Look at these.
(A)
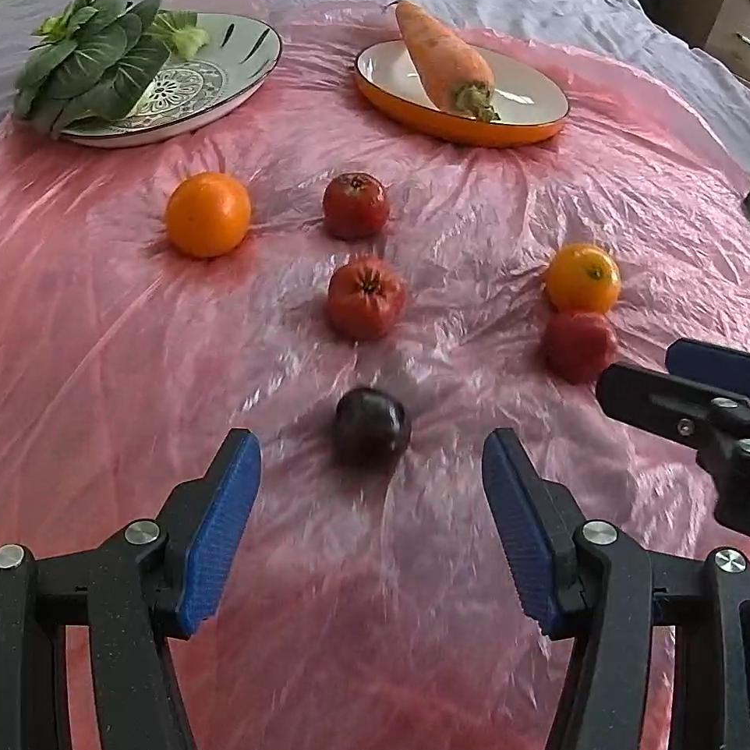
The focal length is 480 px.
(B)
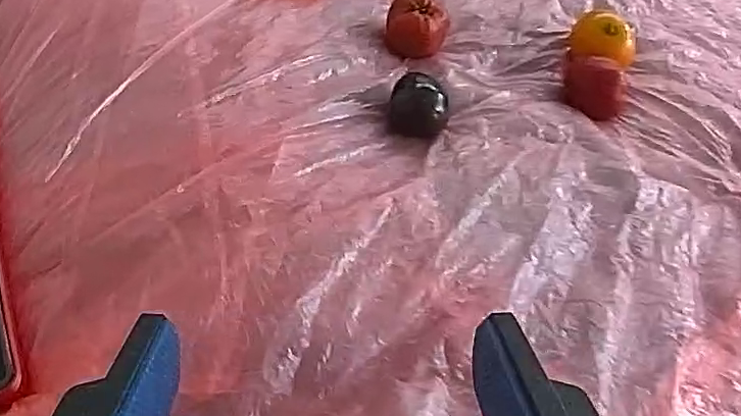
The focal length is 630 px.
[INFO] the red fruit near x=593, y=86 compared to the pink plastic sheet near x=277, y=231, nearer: the pink plastic sheet
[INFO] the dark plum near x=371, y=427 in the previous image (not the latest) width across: 2.7 cm
